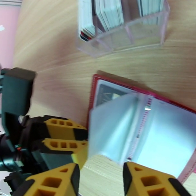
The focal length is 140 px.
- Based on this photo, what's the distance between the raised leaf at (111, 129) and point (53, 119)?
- 8.9 cm or so.
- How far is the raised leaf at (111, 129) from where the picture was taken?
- It's 15.4 cm away.
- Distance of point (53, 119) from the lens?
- It's 19.1 cm away.
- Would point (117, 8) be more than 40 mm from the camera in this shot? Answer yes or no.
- Yes
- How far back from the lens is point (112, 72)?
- Somewhere near 16.2 cm.
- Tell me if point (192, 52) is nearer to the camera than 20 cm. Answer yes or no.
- Yes
